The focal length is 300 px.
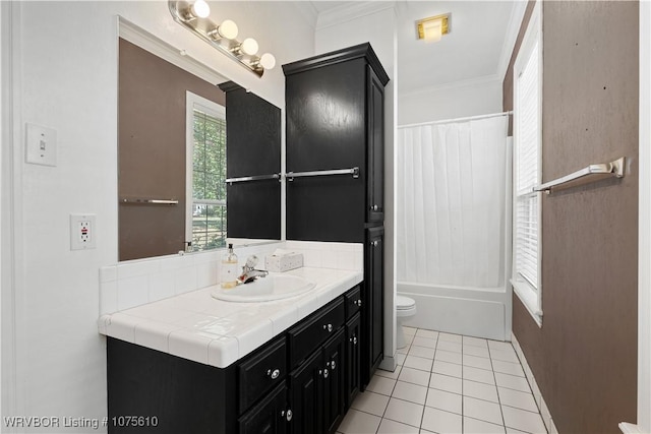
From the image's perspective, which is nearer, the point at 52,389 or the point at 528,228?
the point at 52,389

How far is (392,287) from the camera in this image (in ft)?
7.33

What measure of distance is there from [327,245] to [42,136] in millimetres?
1432

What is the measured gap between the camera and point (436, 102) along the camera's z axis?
140 inches

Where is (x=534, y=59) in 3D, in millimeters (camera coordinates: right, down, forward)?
(1426, -1076, 2062)

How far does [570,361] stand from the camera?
1.36 meters

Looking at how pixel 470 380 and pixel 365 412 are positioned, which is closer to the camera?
pixel 365 412

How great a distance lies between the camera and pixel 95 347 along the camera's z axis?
3.34 feet

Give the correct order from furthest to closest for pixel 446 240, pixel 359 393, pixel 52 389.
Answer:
pixel 446 240, pixel 359 393, pixel 52 389

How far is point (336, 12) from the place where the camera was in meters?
2.27

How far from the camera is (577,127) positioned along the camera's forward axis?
4.13 ft

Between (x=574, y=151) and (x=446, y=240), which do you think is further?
(x=446, y=240)

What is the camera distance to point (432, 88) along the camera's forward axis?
11.7ft

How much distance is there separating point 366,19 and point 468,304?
263 centimetres

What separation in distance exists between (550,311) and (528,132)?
1391 millimetres

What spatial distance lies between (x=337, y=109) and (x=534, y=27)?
1345 mm

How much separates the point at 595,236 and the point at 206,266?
63.3 inches

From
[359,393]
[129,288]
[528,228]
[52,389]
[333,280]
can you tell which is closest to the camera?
[52,389]

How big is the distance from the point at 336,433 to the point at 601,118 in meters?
1.84

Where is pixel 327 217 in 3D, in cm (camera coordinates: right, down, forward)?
(1, 0, 197)

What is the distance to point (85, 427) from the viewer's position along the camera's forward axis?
1.00 meters

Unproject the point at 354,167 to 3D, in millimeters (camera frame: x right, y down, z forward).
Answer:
(179, -308, 1867)

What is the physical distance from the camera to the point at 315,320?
4.21 feet
